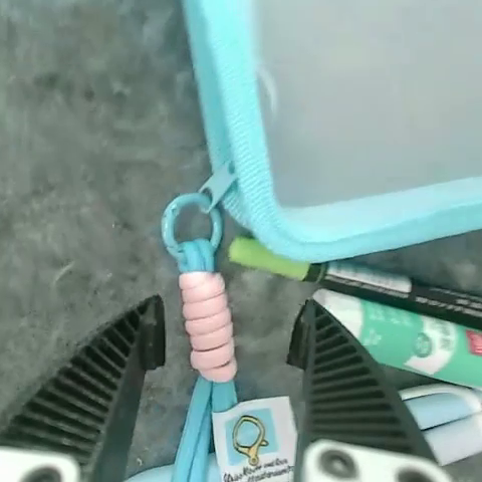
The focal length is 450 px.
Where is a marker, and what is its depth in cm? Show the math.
Pixel: (395, 290)
Edges: (369, 300), (376, 271)
Span in pixels = sqrt((376 - 369)^2 + (300 - 271)^2) = 30 px
Physical span ≈ 1.0 cm
Depth = focal length * physical span / span in pixels = 450 * 1.0 / 30 = 15.0 cm
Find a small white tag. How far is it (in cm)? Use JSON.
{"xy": [254, 434], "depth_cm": 16.6}
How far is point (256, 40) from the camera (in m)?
0.156
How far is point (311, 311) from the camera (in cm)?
12.6
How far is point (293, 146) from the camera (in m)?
0.161
